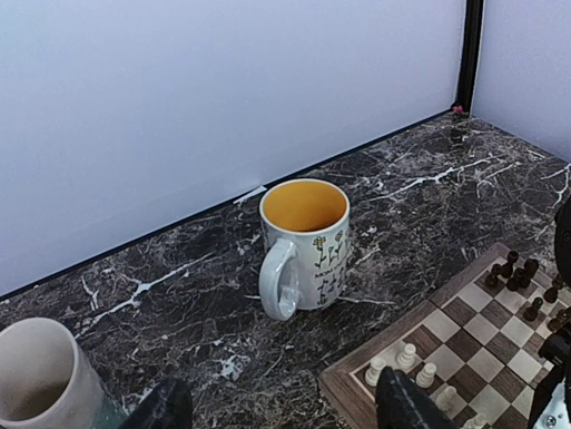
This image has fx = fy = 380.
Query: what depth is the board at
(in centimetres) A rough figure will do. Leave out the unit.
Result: 33
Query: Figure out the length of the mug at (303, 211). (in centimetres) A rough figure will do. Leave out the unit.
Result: 14
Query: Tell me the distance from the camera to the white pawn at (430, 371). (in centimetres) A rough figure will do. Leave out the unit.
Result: 28
